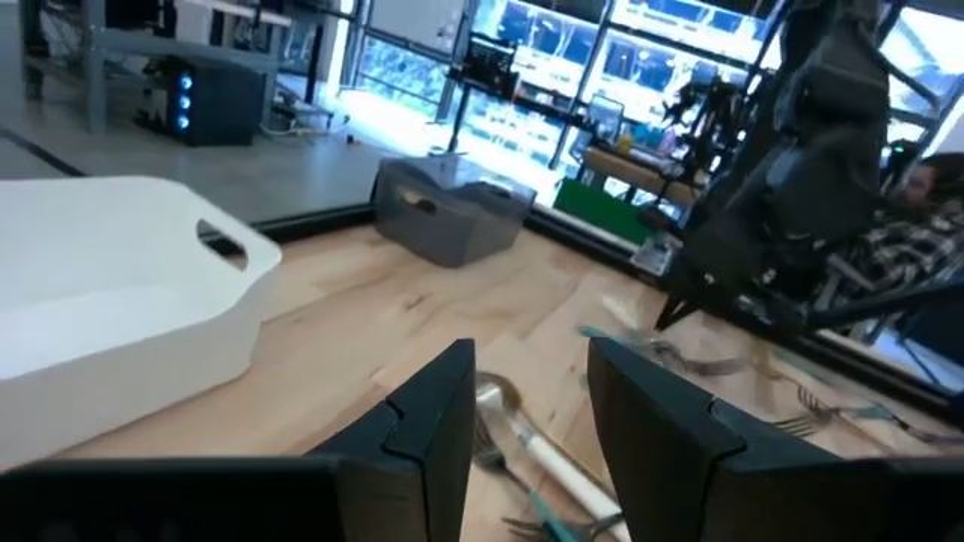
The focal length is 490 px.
> How much reach is still needed along the approach axis to get level with the white-handled spoon at (546, 458)?
a: 16.7cm b: 8.1cm
a
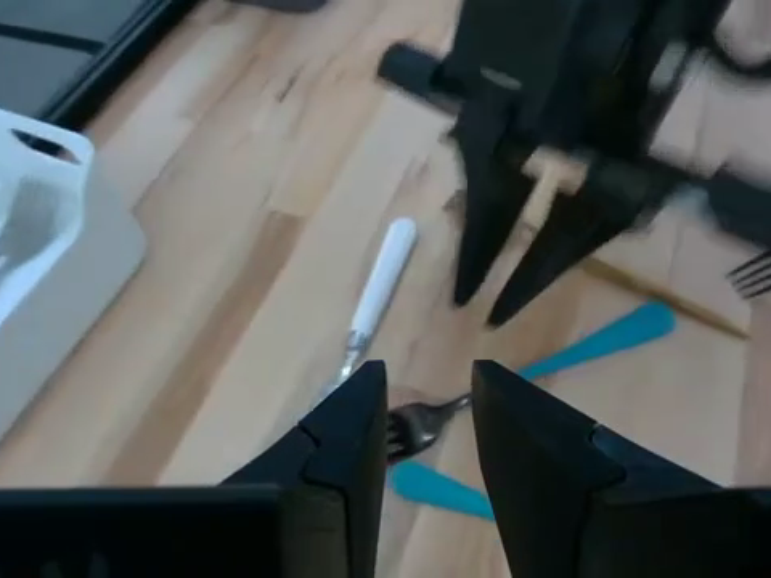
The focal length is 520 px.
> How much reach is still needed along the approach axis to get level with the blue handle at (444, 492)?
a: 3.4cm b: 18.8cm c: 10.7cm d: 6.1cm
c
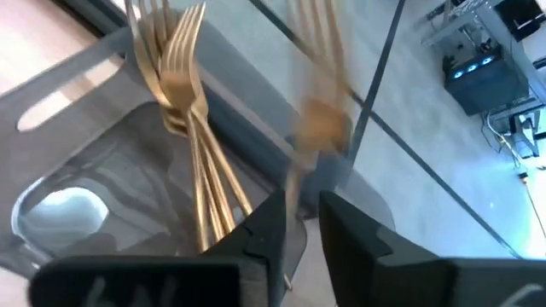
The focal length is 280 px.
> How much reach is still needed along the approach axis to get level with the translucent grey plastic bin at (77, 128)?
a: 7.3cm b: 4.7cm c: 11.4cm d: 3.0cm
a
